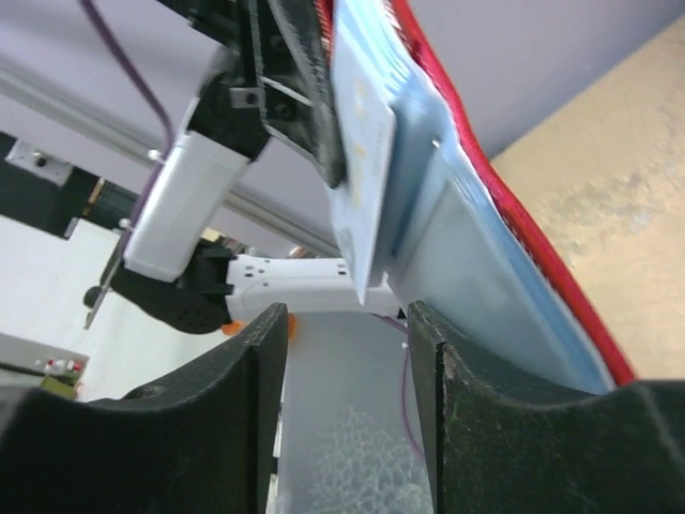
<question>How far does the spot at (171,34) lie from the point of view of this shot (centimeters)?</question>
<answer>54.2 centimeters.</answer>
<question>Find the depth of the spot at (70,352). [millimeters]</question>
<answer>2388 millimeters.</answer>
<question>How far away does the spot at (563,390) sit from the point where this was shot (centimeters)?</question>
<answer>7.1 centimeters.</answer>
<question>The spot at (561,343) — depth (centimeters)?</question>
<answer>8.8 centimeters.</answer>
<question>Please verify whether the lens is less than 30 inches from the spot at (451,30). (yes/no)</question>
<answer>Yes.</answer>
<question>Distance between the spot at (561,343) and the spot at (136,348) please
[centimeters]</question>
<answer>293.8 centimeters.</answer>
